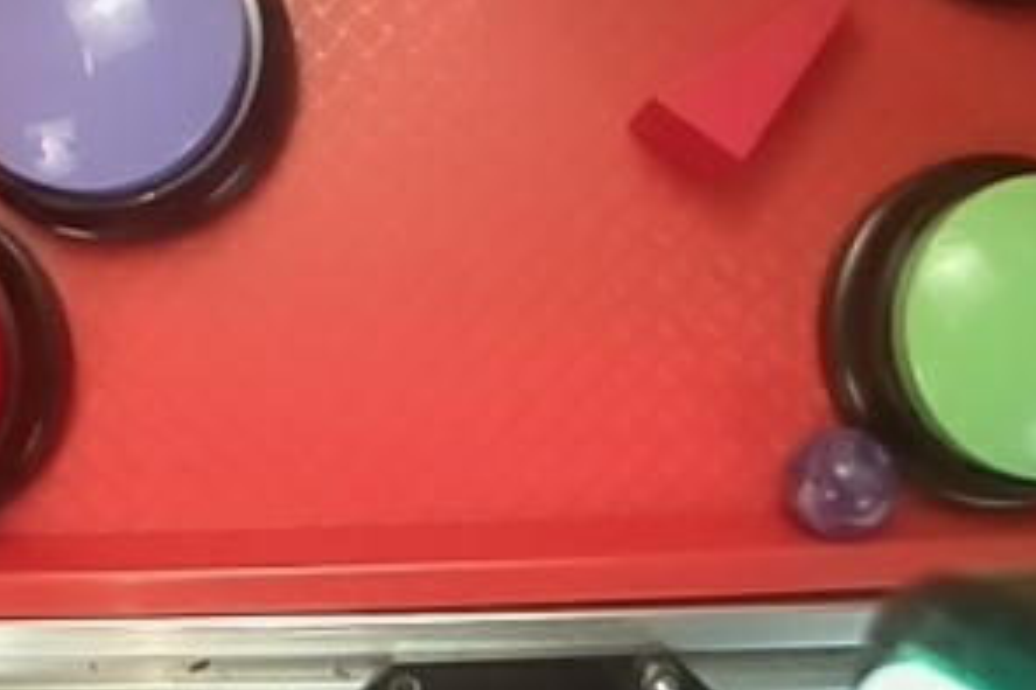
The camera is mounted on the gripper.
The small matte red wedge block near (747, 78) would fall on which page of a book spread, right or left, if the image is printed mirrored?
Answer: left
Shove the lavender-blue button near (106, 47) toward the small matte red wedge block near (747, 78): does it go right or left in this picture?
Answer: right
